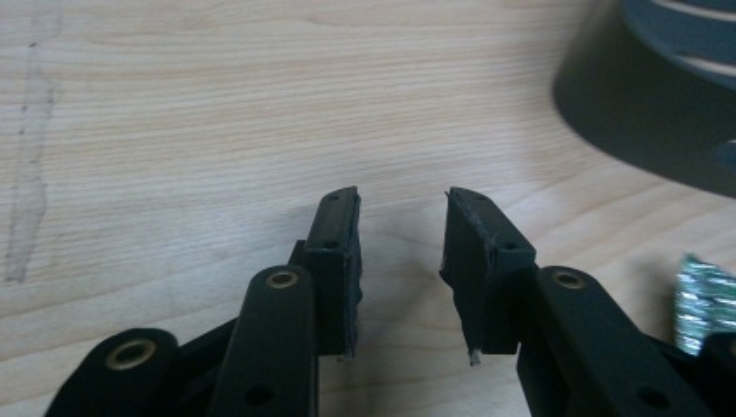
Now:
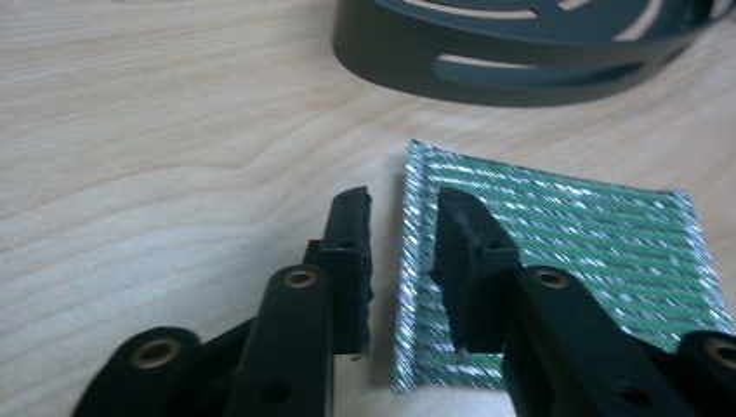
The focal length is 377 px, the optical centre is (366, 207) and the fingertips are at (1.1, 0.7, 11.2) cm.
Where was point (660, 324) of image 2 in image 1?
out of view
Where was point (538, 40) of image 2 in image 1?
out of view
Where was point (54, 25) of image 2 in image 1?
[249, 43]
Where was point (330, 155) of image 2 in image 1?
[555, 248]
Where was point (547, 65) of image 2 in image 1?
out of view
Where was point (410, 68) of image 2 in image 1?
[676, 148]
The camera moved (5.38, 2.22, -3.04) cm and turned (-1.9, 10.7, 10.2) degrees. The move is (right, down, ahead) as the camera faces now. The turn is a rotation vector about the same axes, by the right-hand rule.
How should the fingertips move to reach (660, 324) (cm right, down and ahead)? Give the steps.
Match in image 1: out of view, so can't triangulate
Estimated depth: about 14.2 cm
Right of the camera = (x - centre x) * depth / focal length = (660 - 366) * 14.2 / 377 = 11.1 cm
Down from the camera = (y - centre y) * depth / focal length = (324 - 207) * 14.2 / 377 = 4.4 cm
Offset = (right, down, depth) - fingertips = (11.1, 4.4, 14.2) - (1.1, 0.7, 11.2) = (10.0, 3.7, 3.0) cm
Would the fingertips close on that exact spot? no
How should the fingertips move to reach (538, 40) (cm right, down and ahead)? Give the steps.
Match in image 1: out of view, so can't triangulate
Estimated depth: about 15.6 cm
Right of the camera = (x - centre x) * depth / focal length = (538 - 366) * 15.6 / 377 = 7.1 cm
Down from the camera = (y - centre y) * depth / focal length = (40 - 207) * 15.6 / 377 = -6.9 cm
Offset = (right, down, depth) - fingertips = (7.1, -6.9, 15.6) - (1.1, 0.7, 11.2) = (6.0, -7.6, 4.4) cm
Would the fingertips close on that exact spot? no
